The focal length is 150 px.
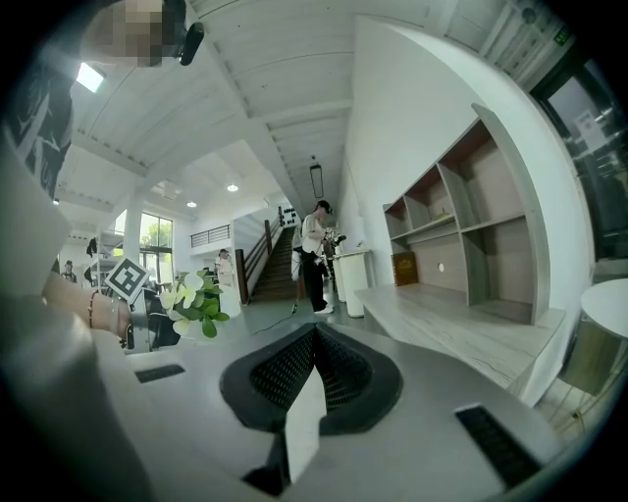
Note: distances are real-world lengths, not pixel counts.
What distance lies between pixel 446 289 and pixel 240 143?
3.575 m

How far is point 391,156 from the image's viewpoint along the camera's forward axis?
94.3 centimetres

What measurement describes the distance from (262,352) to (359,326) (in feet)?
4.974

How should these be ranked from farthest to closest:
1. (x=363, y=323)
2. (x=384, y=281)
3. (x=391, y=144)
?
(x=384, y=281) > (x=363, y=323) > (x=391, y=144)

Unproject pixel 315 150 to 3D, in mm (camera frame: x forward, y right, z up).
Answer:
(2260, 13, 1756)

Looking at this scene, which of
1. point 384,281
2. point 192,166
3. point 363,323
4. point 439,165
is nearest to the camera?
point 439,165

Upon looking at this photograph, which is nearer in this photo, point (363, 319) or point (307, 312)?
point (363, 319)

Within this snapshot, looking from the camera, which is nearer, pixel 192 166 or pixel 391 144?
pixel 391 144

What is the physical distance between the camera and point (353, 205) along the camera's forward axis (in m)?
2.453

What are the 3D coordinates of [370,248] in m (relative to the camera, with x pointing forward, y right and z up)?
(1.967, 0.764, 0.055)

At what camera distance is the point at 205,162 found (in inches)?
99.63

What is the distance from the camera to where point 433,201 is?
0.641 metres

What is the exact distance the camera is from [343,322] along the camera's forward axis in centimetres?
151.7

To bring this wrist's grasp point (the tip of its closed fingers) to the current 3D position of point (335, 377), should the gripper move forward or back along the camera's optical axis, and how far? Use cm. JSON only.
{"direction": "back", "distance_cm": 2.7}

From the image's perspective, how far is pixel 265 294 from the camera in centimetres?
330.2

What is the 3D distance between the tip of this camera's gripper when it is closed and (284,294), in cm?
331.5

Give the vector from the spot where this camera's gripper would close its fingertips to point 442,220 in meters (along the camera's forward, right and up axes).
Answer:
(0.369, 0.510, 0.182)

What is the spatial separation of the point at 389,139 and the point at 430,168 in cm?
65.9

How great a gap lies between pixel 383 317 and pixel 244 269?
130.05 inches

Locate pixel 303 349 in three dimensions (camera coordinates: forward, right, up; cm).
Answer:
(8.8, -0.7, -6.4)

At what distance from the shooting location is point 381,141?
3.300 feet

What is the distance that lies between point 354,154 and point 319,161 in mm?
981

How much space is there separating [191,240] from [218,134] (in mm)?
4454

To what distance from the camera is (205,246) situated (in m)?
4.339

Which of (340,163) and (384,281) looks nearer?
(384,281)

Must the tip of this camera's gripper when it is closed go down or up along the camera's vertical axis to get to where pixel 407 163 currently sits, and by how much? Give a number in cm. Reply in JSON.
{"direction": "up", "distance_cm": 62.2}

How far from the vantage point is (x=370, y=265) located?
6.876 feet
